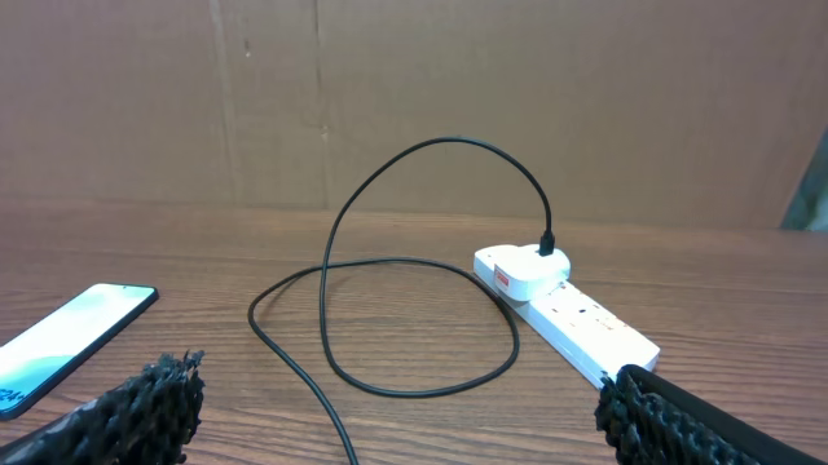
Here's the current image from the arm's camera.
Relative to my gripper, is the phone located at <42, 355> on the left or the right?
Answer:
Left
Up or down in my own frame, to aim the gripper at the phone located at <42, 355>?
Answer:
Down
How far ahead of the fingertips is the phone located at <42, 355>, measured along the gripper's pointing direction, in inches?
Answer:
7.7 in
